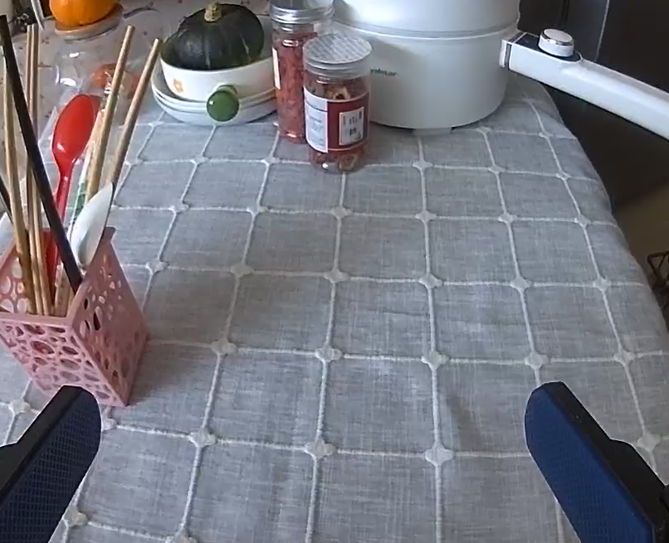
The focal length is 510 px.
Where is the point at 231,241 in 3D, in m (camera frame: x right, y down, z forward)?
(-0.084, -0.024, 0.413)

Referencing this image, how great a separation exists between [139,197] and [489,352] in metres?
0.334

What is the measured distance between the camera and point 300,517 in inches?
10.52

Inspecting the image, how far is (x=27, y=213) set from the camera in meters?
0.278

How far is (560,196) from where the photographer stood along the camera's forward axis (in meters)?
0.442

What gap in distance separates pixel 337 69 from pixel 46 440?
36.8 centimetres

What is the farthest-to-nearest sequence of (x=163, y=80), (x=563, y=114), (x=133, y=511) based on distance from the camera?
(x=563, y=114)
(x=163, y=80)
(x=133, y=511)

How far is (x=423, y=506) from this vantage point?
0.269 meters

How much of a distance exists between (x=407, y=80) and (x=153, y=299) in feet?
0.978

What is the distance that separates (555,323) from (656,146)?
0.662m

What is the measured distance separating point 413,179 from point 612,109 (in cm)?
20.5

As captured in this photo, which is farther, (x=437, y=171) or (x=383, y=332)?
(x=437, y=171)

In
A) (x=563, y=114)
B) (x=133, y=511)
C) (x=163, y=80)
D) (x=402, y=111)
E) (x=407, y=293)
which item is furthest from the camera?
(x=563, y=114)

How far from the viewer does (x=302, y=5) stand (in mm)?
405

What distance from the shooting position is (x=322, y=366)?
338 millimetres

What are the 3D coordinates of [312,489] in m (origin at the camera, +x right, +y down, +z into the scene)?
(-0.012, 0.127, 0.279)

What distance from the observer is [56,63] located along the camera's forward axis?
18.88 inches

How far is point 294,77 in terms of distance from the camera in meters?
0.446

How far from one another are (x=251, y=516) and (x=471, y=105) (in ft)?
1.373

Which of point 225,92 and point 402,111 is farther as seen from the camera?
point 402,111

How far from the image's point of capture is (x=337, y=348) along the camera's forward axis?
34.6cm

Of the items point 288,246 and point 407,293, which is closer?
point 407,293

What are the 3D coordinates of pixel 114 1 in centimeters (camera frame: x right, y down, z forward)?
(-23.4, -28.8, 45.6)
